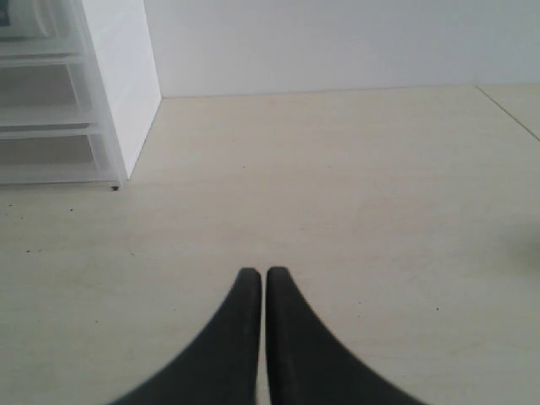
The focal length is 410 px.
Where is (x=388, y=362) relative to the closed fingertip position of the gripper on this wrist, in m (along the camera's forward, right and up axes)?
(0.168, 0.083, -0.090)

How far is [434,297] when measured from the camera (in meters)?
0.33

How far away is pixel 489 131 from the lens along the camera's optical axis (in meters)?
0.55

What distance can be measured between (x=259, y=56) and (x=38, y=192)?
359 mm

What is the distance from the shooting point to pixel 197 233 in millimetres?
403

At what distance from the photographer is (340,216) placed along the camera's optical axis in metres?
0.42

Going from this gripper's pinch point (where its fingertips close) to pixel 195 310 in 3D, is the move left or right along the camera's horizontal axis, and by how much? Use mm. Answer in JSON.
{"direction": "left", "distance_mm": 57}

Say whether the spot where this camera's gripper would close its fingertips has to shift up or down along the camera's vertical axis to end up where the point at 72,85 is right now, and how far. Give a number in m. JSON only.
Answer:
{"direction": "up", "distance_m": 0.129}

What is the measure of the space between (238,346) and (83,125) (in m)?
0.41

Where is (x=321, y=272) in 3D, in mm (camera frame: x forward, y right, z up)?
(357, 46, -75)

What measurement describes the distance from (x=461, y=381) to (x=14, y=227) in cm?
41.6

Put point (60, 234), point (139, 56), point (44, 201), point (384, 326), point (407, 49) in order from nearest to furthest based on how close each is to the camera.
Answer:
point (384, 326), point (60, 234), point (44, 201), point (139, 56), point (407, 49)

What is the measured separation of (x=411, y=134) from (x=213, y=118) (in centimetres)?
27.7

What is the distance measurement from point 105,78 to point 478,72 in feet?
1.82

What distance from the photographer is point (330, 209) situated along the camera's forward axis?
427 millimetres

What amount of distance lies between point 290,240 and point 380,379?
324 millimetres

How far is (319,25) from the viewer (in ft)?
2.01

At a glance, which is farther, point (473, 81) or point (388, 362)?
point (473, 81)

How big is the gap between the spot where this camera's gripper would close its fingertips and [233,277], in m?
0.24

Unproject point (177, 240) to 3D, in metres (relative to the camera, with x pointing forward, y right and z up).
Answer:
(0.397, -0.087, -0.052)

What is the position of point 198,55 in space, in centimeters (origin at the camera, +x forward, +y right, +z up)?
(63.3, -10.6, 19.7)

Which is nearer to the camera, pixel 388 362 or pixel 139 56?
pixel 388 362

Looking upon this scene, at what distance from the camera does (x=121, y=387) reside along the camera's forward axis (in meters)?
0.28

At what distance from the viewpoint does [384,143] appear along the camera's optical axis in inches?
21.01

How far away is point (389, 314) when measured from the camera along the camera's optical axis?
32.0 cm

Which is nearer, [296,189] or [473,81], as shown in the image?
[296,189]

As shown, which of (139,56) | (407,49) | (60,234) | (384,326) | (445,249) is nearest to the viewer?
(384,326)
